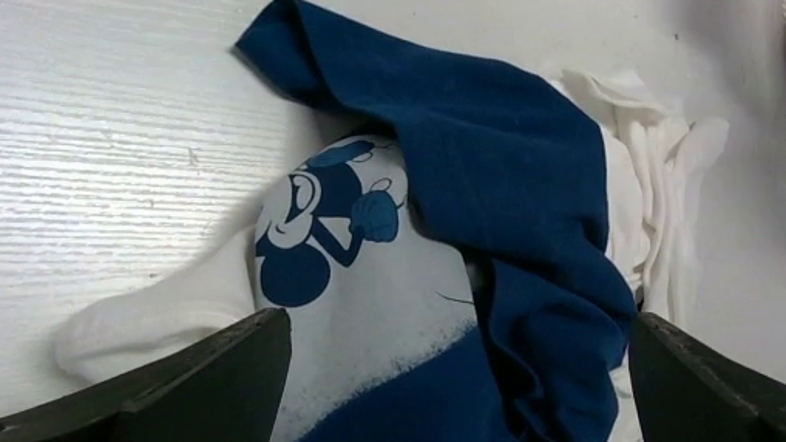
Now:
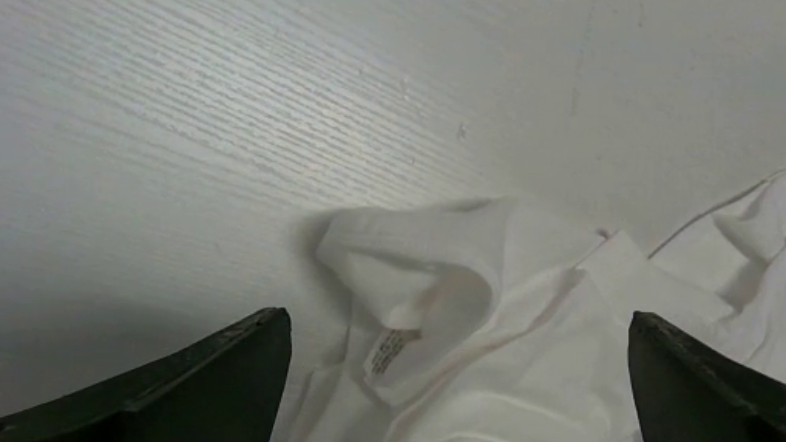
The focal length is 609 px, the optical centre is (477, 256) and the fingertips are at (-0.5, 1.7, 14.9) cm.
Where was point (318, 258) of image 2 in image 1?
[64, 369]
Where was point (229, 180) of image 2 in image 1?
out of view
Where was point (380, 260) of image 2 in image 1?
[117, 354]
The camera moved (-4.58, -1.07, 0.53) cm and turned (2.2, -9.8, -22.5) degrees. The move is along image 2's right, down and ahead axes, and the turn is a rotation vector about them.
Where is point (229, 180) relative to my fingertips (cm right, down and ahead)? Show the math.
Match in image 1: out of view, so can't triangulate
Estimated depth ~ 22.0 cm
Right of the camera ~ -9.1 cm
Down from the camera ~ -2.8 cm
Offset = (right, down, depth) - fingertips = (-9.1, -2.8, 22.0) - (-0.5, 1.7, 14.9) = (-8.6, -4.5, 7.1) cm
If I closed now, would that point be between the fingertips? no
